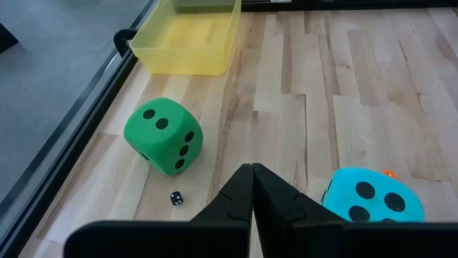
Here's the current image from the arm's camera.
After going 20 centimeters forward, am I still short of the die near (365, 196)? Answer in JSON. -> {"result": false}
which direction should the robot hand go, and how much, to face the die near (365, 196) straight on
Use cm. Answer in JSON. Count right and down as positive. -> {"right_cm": 11.4, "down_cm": 7.5}
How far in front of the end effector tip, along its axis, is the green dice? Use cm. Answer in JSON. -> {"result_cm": 17.5}
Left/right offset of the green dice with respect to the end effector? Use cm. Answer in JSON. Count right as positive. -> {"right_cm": -9.6}
